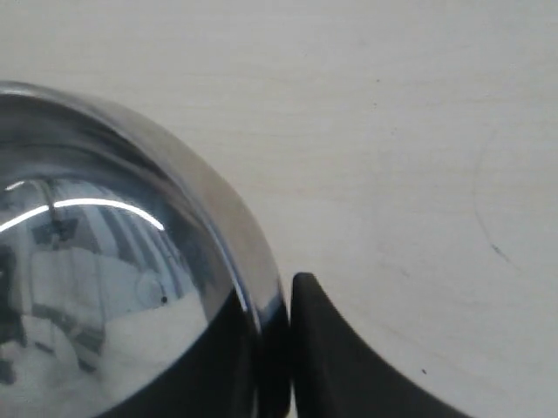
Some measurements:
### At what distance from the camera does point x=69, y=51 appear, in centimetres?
18.2cm.

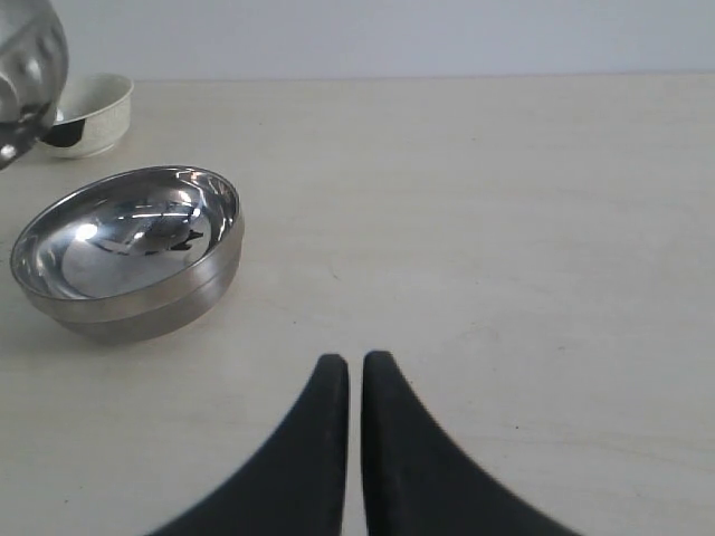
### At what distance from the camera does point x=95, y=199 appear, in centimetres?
38.0cm.

